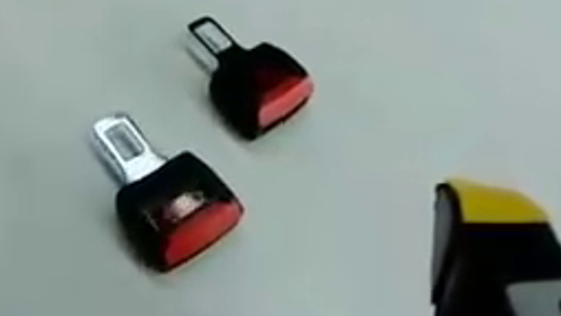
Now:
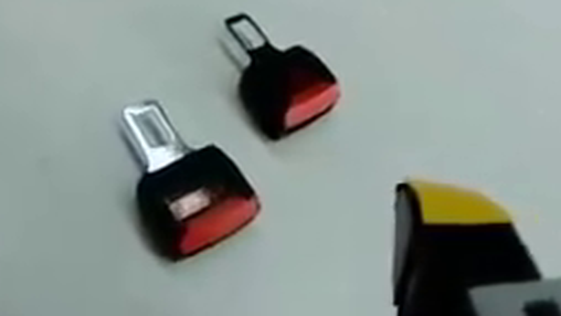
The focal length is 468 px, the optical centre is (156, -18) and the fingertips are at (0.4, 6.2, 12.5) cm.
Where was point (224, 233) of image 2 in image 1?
[208, 240]
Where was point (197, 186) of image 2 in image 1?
[178, 194]
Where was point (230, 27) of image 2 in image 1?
[195, 32]
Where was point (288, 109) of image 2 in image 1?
[260, 107]
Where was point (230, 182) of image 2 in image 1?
[209, 187]
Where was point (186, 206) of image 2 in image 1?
[170, 214]
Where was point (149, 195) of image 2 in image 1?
[128, 208]
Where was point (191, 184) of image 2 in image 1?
[170, 192]
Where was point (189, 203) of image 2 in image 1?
[167, 212]
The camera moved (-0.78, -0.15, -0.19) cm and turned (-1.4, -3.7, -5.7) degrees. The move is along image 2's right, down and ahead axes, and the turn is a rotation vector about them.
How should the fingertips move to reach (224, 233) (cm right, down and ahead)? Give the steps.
In image 1: (208, 240)
Lens distortion: too large to triangulate
Depth ≈ 19.6 cm
Right of the camera ≈ 3.2 cm
Down from the camera ≈ 11.8 cm
From the fingertips = (right, down, depth) - fingertips = (3.2, 11.8, 19.6) - (0.4, 6.2, 12.5) = (2.8, 5.6, 7.1) cm
Would the fingertips close on that exact spot? no
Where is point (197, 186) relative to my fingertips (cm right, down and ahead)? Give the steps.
In image 1: (178, 194)
Lens distortion: too large to triangulate
Depth ≈ 20.2 cm
Right of the camera ≈ 1.9 cm
Down from the camera ≈ 9.5 cm
From the fingertips = (right, down, depth) - fingertips = (1.9, 9.5, 20.2) - (0.4, 6.2, 12.5) = (1.5, 3.3, 7.7) cm
Would the fingertips close on that exact spot? no
